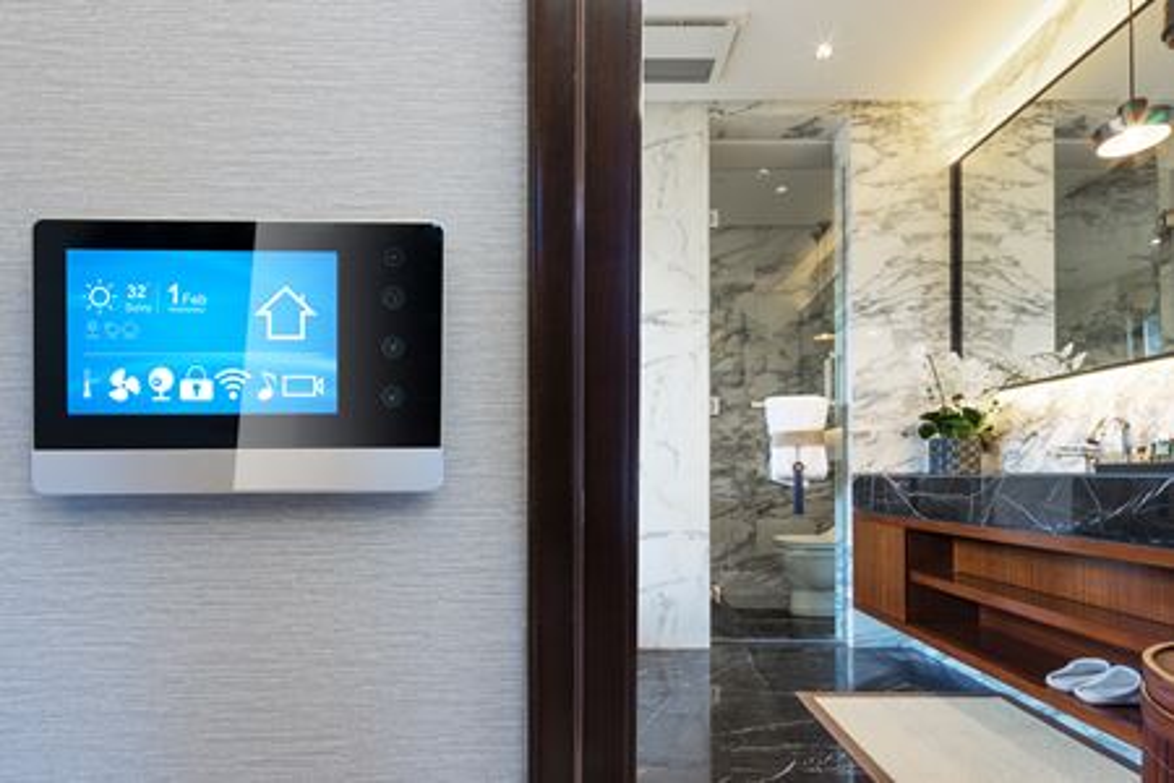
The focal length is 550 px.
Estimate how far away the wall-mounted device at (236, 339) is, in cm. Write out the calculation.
Opposite edges: (32, 356), (442, 356)
Actual size ≈ 23.9 cm
Apparent size = 442 - 32 = 410 px
Distance = focal length * actual size / apparent size = 550 * 23.9 / 410 = 32.1 cm
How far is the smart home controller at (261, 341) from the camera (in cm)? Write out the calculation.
Opposite edges: (33, 356), (442, 356)
Actual size ≈ 23.9 cm
Apparent size = 442 - 33 = 409 px
Distance = focal length * actual size / apparent size = 550 * 23.9 / 409 = 32.1 cm
